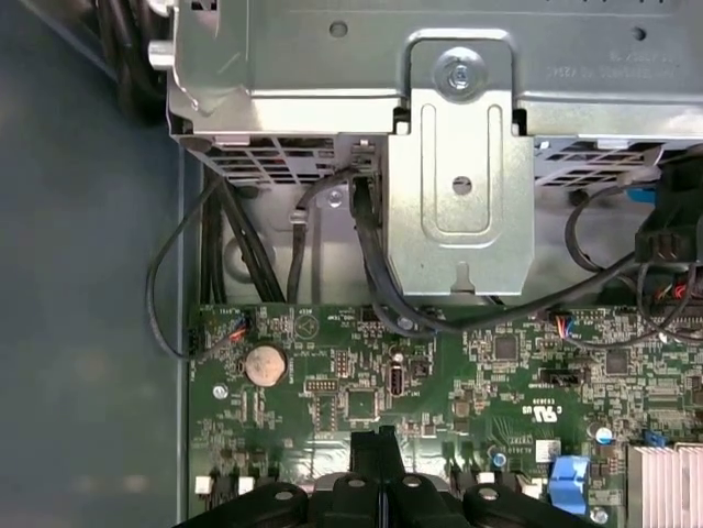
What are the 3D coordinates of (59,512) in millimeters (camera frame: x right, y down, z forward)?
(-84, 71, 125)

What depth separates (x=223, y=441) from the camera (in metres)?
0.222

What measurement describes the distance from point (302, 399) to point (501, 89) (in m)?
0.166

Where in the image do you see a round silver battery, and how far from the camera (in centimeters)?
(265, 363), 21.6 centimeters

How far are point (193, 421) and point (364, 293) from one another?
0.110 metres

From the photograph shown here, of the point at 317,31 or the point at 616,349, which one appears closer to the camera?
the point at 317,31

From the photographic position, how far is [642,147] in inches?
6.26

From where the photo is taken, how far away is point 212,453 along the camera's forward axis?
22.2cm

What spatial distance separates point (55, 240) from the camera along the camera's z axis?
12.5 cm

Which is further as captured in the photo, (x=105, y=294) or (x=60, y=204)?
(x=105, y=294)

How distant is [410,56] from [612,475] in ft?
0.740

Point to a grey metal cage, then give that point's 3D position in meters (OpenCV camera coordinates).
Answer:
(461,166), at (0.037, -0.033, 0.142)

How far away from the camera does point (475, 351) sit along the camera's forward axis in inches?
8.79

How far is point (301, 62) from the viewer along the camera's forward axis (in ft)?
0.467

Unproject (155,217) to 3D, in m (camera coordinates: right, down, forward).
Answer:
(-0.084, -0.022, 0.188)

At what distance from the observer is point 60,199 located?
0.420ft

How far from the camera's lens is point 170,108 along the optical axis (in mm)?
144

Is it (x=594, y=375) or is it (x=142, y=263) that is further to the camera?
(x=594, y=375)

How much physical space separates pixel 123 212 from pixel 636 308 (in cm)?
24.5
